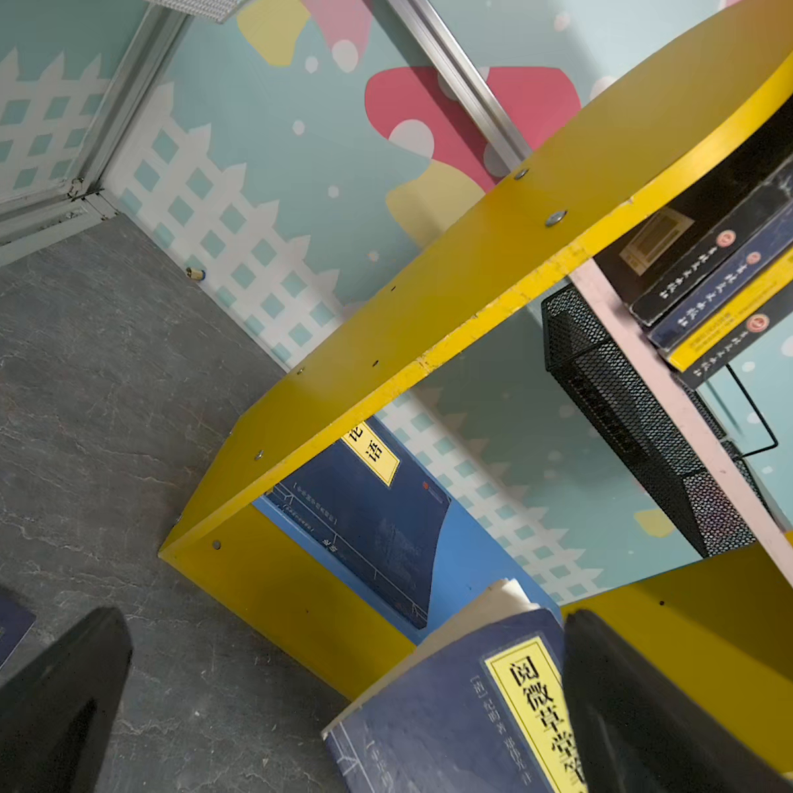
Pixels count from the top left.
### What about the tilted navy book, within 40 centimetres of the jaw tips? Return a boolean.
True

